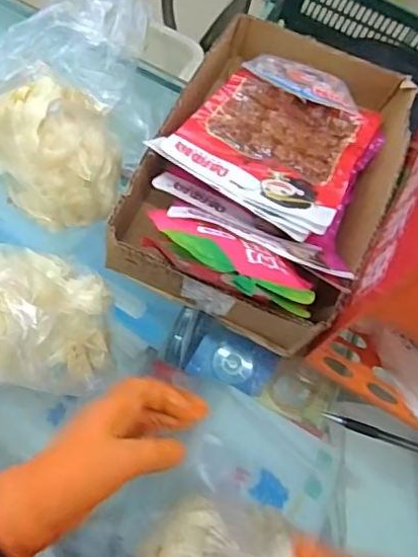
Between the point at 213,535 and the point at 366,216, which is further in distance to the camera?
the point at 366,216

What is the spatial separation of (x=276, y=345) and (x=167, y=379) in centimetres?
15.9

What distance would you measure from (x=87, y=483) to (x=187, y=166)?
11.84 inches

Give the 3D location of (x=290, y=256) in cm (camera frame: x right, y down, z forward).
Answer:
(6.7, -2.1, 52.4)

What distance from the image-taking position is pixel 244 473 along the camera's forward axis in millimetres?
607

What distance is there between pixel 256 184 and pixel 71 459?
30.2 cm

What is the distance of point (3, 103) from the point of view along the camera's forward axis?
1.946 feet

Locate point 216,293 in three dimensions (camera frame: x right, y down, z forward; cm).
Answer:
(0.3, 1.1, 55.0)

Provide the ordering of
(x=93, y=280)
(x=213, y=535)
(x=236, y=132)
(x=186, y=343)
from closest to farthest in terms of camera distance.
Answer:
(x=213, y=535) → (x=93, y=280) → (x=236, y=132) → (x=186, y=343)

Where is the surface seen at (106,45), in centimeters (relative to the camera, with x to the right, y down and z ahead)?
(-12.6, -28.9, 68.2)

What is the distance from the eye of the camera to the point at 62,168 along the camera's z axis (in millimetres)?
575

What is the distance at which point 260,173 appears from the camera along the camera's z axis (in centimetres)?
57.6

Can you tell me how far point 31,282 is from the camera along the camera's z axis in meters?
0.49

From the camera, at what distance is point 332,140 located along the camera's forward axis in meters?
0.64

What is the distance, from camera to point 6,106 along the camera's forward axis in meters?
0.59

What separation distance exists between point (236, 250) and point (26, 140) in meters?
0.24

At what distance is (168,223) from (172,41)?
720mm

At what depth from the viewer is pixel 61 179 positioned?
0.57 m

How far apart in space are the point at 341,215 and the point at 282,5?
0.90 m

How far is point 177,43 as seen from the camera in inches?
42.87

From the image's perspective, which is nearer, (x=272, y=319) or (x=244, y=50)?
(x=272, y=319)

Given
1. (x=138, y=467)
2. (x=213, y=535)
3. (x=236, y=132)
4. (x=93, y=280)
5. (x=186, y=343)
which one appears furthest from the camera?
(x=186, y=343)
